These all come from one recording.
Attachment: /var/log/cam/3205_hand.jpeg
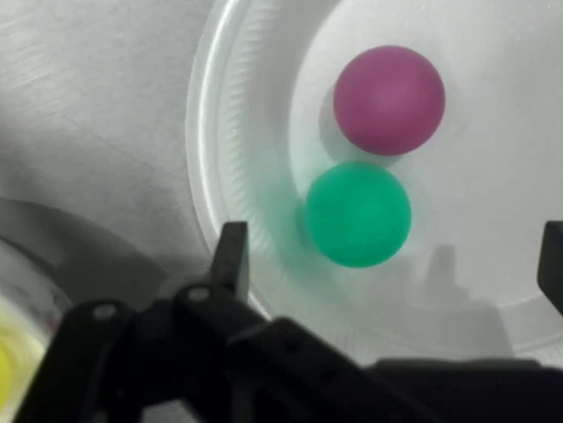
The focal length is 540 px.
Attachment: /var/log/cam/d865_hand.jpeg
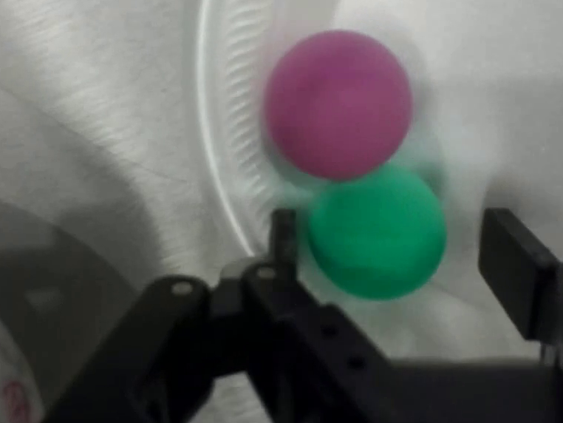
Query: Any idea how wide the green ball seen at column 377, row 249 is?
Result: 4.1 centimetres
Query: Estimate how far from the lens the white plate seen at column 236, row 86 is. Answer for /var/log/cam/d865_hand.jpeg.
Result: 16.4 centimetres
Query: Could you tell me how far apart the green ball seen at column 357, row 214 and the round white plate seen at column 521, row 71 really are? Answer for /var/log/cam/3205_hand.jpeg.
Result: 9.1 centimetres
